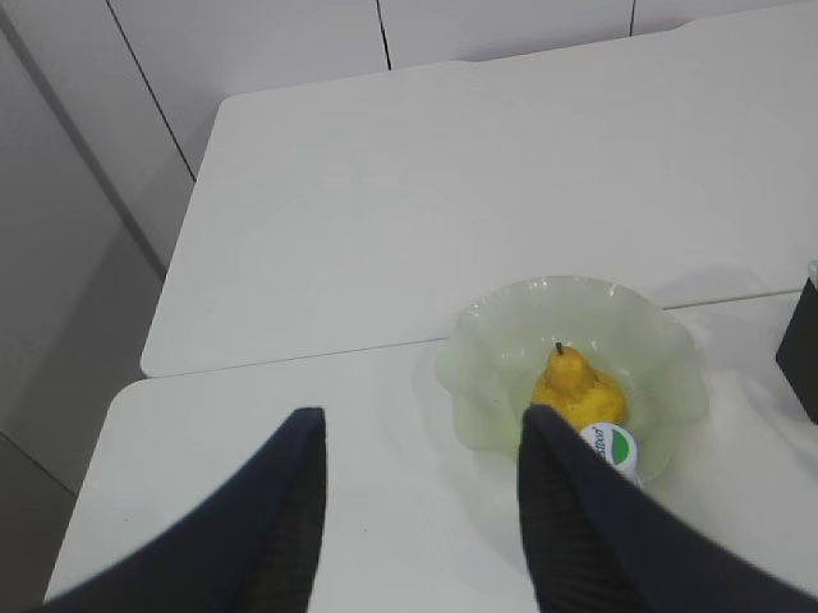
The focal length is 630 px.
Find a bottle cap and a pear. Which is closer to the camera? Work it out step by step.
Bottle cap: pixel (611, 446), depth ≈ 33.8 cm
Pear: pixel (568, 385), depth ≈ 49.4 cm
Comparison: 33.8 < 49.4
Closer to the camera: bottle cap
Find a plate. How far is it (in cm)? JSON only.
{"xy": [511, 344], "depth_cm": 60.4}
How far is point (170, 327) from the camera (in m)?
0.713
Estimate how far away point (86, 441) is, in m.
1.224
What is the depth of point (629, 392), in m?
0.557
